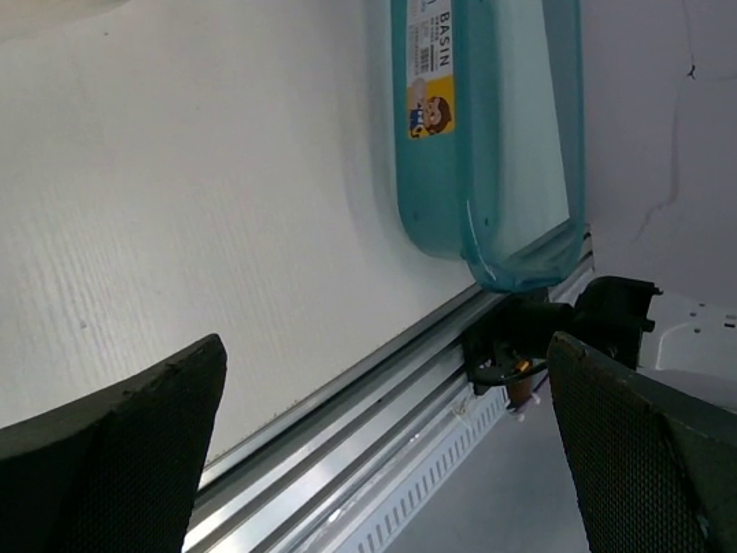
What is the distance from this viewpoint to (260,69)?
0.338 metres

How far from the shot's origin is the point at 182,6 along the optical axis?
0.975 feet

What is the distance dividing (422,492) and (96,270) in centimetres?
33.4

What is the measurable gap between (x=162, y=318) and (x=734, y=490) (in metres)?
0.271

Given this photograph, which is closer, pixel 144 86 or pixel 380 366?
pixel 144 86

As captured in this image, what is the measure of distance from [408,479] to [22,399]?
30.9cm

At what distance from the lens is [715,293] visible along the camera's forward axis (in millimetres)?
726

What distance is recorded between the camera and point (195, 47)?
0.993ft

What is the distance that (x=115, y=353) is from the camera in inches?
10.57

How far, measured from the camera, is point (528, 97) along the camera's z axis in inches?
25.19

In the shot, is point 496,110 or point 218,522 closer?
point 218,522

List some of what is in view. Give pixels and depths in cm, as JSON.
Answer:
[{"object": "printed label", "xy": [428, 51], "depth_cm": 39.6}]

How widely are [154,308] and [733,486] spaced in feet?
0.882

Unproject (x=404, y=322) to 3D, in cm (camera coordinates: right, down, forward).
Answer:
(3.1, 3.9, 45.3)

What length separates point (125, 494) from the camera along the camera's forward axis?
95mm

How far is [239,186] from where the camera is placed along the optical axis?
0.325 metres

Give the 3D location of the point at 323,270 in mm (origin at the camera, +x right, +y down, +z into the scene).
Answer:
(-31, -4, 379)

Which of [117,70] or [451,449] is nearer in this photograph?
[117,70]
